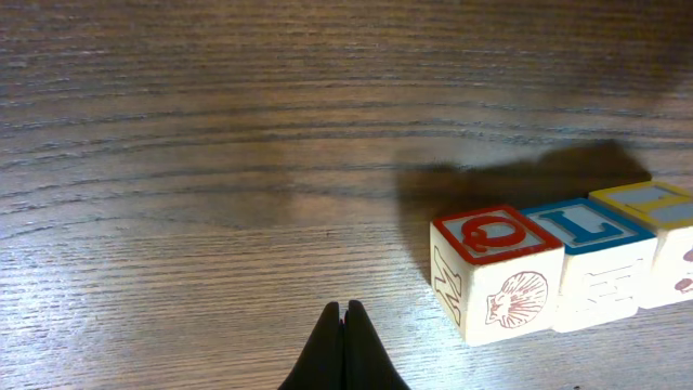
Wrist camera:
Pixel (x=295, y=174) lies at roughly 10.9 centimeters from the camera.
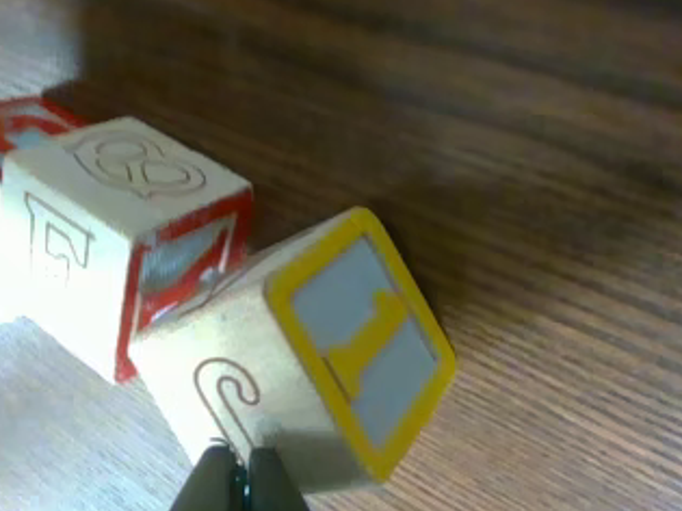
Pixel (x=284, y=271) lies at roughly 8.9 centimeters from the camera.
